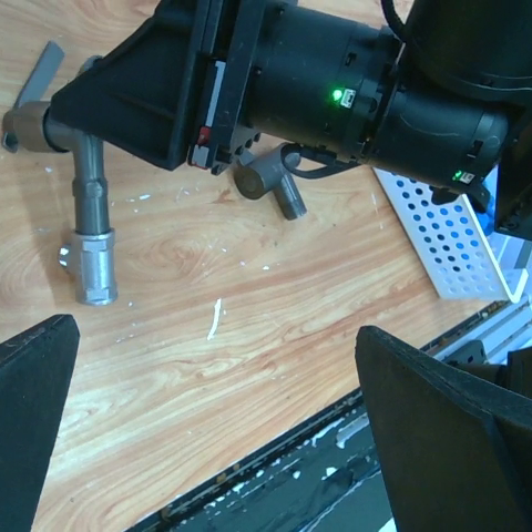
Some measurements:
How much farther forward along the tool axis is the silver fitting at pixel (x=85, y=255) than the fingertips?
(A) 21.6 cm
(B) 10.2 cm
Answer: B
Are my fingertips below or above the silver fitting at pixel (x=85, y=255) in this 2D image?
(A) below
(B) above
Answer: A
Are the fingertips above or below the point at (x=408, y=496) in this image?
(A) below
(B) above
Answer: B
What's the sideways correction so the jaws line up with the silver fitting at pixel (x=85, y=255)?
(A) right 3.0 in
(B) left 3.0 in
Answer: B
